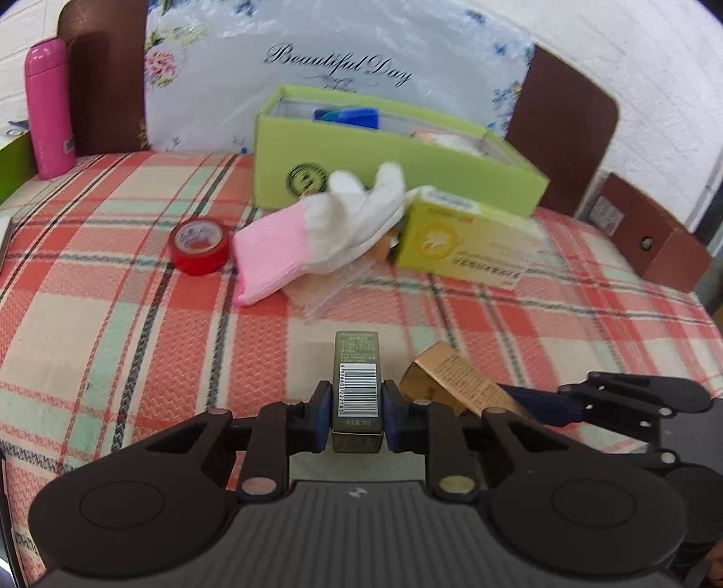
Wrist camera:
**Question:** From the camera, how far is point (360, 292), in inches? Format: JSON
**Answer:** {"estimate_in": 9}

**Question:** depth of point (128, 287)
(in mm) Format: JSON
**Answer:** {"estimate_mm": 195}

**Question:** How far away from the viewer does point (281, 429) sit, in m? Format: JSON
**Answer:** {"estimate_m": 0.08}

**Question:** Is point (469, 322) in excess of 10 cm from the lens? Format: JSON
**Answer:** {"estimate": true}

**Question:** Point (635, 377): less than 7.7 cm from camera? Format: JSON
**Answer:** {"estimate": false}

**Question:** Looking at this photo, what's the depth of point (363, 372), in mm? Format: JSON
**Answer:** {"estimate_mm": 145}

